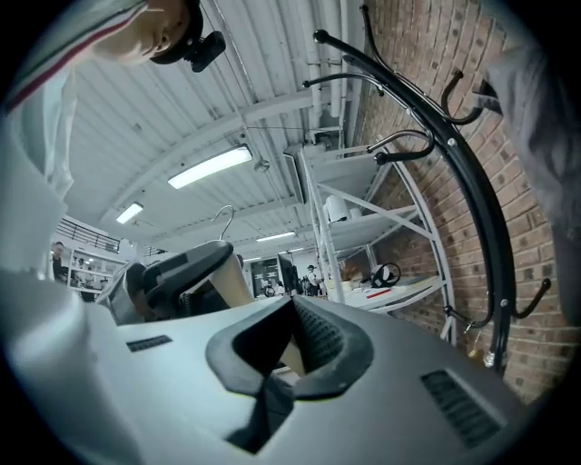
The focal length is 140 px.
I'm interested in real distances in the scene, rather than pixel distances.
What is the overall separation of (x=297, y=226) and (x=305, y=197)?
63.82 inches

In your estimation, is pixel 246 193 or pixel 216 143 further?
pixel 246 193

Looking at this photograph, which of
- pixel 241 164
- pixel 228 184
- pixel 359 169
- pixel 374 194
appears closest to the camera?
pixel 359 169

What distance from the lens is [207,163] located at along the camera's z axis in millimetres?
1345

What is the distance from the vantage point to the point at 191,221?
124.14 inches

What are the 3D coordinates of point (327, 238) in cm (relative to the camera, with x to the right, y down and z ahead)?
(16.9, 4.3, 63.7)

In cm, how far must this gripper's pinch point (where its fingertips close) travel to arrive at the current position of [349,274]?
116.0

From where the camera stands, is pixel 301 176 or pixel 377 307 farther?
pixel 301 176

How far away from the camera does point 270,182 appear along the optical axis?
242.5 centimetres

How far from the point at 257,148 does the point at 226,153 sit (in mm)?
431

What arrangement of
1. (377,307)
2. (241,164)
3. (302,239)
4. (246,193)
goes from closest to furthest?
(377,307) < (241,164) < (246,193) < (302,239)

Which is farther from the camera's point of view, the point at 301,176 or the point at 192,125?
the point at 301,176

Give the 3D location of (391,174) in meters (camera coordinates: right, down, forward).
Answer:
(0.794, -0.433, 0.906)

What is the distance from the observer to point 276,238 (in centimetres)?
407.6

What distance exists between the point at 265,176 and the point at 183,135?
1.402m

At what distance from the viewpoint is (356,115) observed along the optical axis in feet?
3.606

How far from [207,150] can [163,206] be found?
191.7 cm

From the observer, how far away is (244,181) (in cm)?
231.5

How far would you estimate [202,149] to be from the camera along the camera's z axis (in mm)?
1519

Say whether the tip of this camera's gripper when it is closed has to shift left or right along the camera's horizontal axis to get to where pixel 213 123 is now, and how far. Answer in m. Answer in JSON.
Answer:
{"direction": "left", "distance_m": 0.872}

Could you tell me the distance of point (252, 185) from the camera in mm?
2468

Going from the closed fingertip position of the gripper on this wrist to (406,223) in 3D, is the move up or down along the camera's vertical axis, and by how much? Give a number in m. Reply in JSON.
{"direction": "up", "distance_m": 0.081}

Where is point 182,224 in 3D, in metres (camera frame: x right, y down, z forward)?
(-3.020, -0.127, 3.202)

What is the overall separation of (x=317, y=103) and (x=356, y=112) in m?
0.463

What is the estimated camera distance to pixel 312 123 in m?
1.226

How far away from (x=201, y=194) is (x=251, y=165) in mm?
1229

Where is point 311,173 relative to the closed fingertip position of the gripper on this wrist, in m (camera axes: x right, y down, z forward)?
(0.128, -0.390, 0.675)
